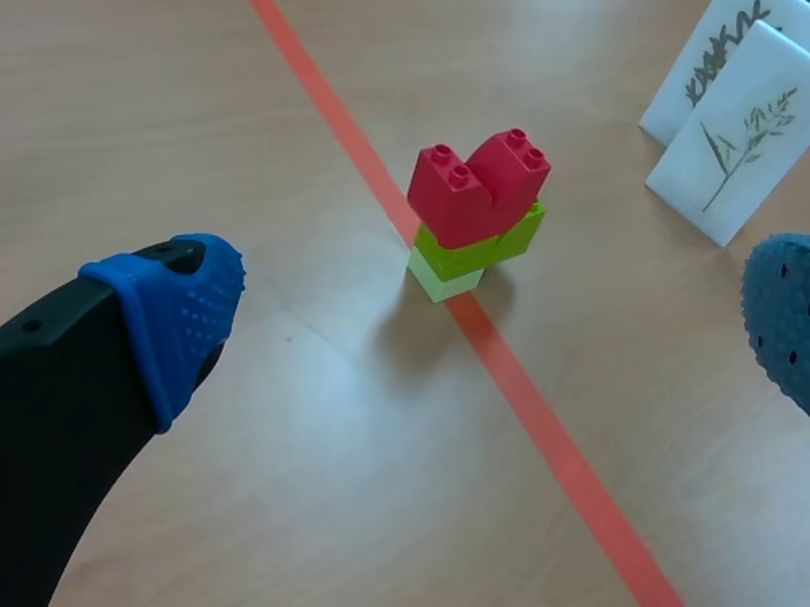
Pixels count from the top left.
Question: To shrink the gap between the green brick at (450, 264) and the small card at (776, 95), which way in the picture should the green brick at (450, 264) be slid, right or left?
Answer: Right

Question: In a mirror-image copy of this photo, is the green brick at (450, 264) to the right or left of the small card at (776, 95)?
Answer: Right

